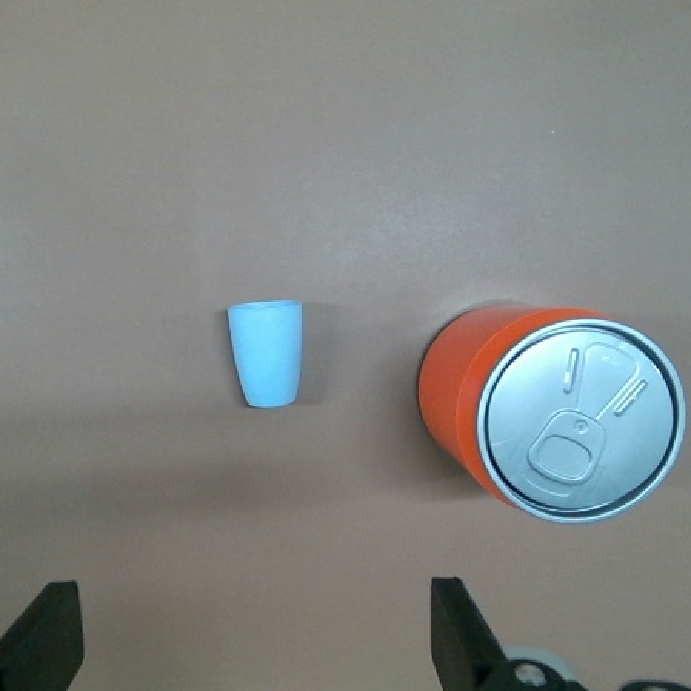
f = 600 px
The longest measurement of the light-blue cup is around 111 millimetres.
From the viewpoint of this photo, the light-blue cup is 603 millimetres away.
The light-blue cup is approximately 71 millimetres in width.
